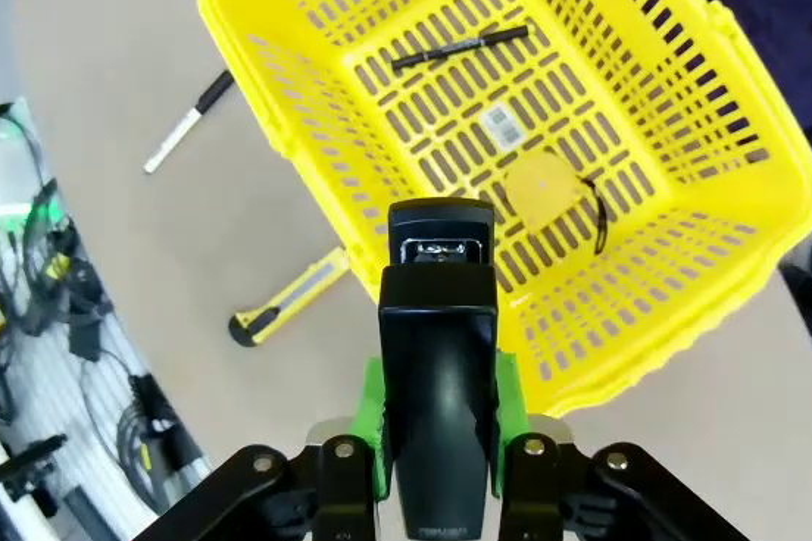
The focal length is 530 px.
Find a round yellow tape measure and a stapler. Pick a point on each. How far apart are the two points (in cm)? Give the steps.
Round yellow tape measure: pixel (540, 184), depth: about 43.6 cm
Stapler: pixel (437, 343), depth: about 11.4 cm
Gap across the image: about 10.5 cm
Depth gap = 43.6 - 11.4 = 32.2 cm
Total distance = sqrt(gap across the image^2 + depth gap^2) = sqrt(10.5^2 + 32.2^2) = 33.9 cm
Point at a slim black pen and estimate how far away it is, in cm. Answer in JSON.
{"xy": [461, 46], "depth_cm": 45.2}
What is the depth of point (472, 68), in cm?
46.6
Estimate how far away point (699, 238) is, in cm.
33.6
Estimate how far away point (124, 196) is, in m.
0.512
